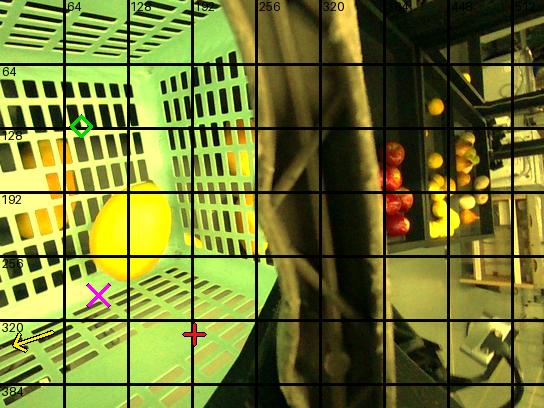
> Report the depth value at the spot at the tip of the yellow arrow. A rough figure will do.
Approximately 10 inches.
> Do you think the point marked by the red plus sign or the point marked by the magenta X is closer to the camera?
The point marked by the red plus sign.
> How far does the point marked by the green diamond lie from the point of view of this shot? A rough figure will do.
Approximately 11 inches.
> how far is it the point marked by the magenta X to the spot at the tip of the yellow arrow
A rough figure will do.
Approximately 3 inches.
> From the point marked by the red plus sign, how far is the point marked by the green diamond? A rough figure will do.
Approximately 8 inches.
